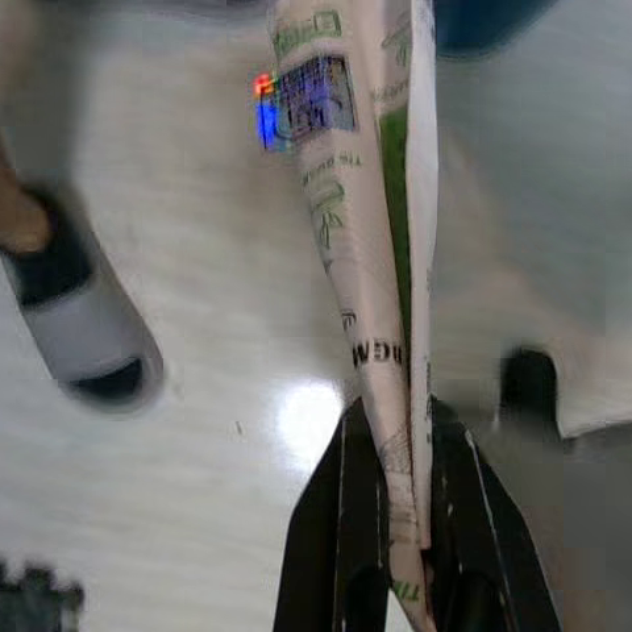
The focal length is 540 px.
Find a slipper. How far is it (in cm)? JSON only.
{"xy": [96, 345], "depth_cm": 54.0}
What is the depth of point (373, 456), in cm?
8.1
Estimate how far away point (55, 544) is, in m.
0.558
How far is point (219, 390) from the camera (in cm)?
55.8
